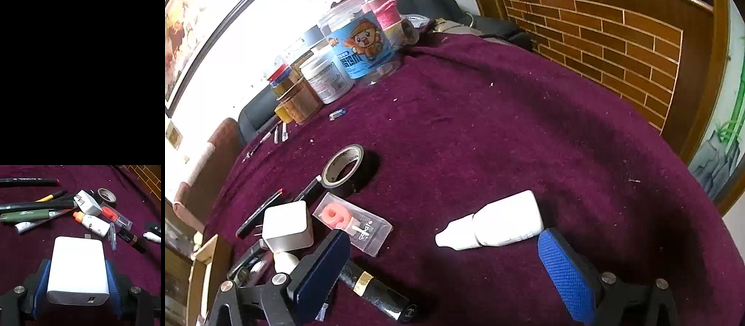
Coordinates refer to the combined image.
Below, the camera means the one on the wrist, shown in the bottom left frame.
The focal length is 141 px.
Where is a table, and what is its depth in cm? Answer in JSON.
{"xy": [2, 255], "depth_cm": 17.5}
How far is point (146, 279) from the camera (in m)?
0.24
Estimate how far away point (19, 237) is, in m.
0.20
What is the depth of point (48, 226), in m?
0.24
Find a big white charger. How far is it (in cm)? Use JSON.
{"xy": [78, 269], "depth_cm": 9.9}
